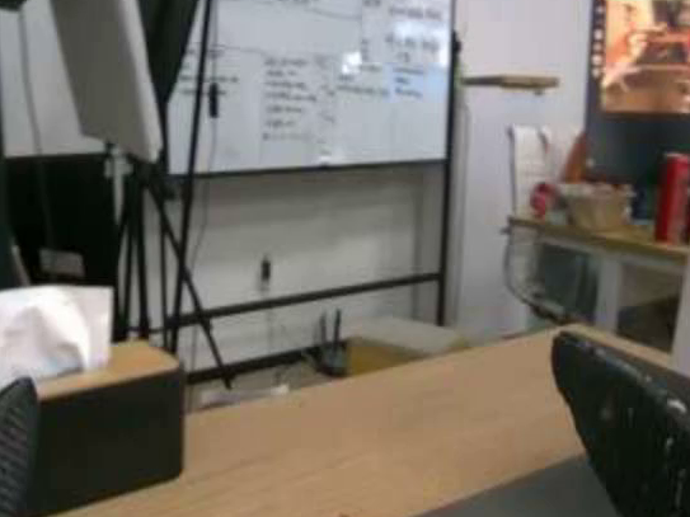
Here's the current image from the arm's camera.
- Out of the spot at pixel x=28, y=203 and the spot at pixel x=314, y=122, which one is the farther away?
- the spot at pixel x=314, y=122
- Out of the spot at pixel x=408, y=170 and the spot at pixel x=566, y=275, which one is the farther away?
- the spot at pixel x=408, y=170
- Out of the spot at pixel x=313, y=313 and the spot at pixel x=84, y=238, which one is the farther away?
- the spot at pixel x=313, y=313
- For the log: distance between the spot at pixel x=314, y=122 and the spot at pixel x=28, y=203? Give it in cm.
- roughly 121 cm
